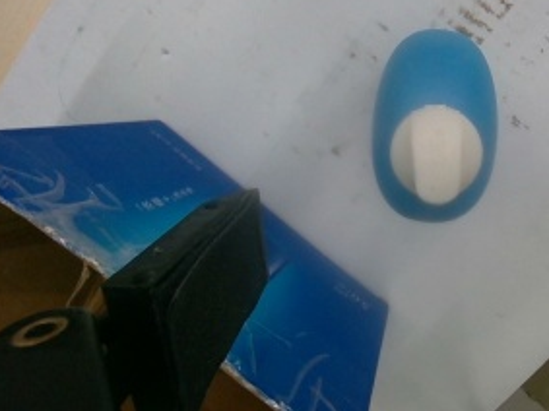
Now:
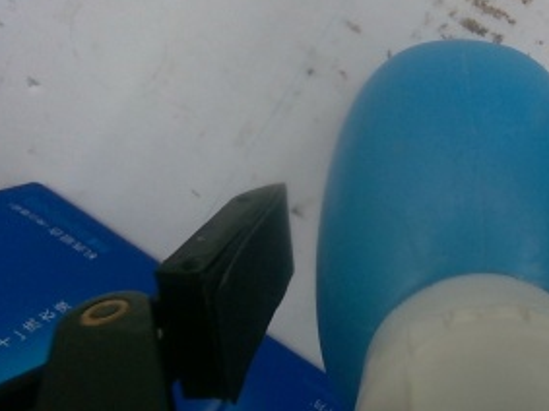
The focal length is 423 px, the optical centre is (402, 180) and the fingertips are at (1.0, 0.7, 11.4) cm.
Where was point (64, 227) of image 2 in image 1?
[181, 148]
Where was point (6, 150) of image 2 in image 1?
[141, 96]
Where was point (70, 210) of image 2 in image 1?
[180, 140]
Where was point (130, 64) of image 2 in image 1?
[231, 43]
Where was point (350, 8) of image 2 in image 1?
[382, 14]
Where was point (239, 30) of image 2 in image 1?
[307, 24]
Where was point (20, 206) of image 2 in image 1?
[155, 131]
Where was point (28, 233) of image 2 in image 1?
[162, 147]
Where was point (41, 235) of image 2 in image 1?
[169, 151]
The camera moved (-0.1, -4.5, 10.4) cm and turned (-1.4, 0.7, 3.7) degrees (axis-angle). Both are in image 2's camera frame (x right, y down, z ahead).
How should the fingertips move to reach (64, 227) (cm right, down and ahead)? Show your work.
In image 1: (181, 148)
Lens distortion: small
Without the rotation = (181, 148) rotated by (1.4, -0.7, -3.7) degrees = (172, 152)
Shift in x = 172 - 64 = 108 px
Pixels from centre = 172 - 402 = -230 px
Depth = (focal length × move right - pixels from centre × move ahead) / shift = (423 × (-0.1) - (-230) × 10.4) / 108 = (-42.3 - (-2392)) / 108 = 2349.7 / 108 = 21.8 cm
Right of the camera ≈ -17.6 cm
Down from the camera ≈ 2.5 cm
From the fingertips = (right, down, depth) - fingertips = (-17.6, 2.5, 21.8) - (1.0, 0.7, 11.4) = (-18.6, 1.8, 10.4) cm
Between the fingers? no
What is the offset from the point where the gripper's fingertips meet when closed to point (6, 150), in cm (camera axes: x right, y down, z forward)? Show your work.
In image 1: (141, 96)
Lens distortion: small
Without the rotation = (141, 96) rotated by (1.4, -0.7, -3.7) degrees = (127, 102)
Shift in x = 127 - 6 = 121 px
Pixels from centre = 127 - 402 = -275 px
Depth = (focal length × move right - pixels from centre × move ahead) / shift = (423 × (-0.1) - (-275) × 10.4) / 121 = (-42.3 - (-2860)) / 121 = 2817.7 / 121 = 23.3 cm
Right of the camera ≈ -22.0 cm
Down from the camera ≈ -1.7 cm
From the fingertips = (right, down, depth) - fingertips = (-22.0, -1.7, 23.3) - (1.0, 0.7, 11.4) = (-23.0, -2.4, 11.9) cm
Between the fingers? no
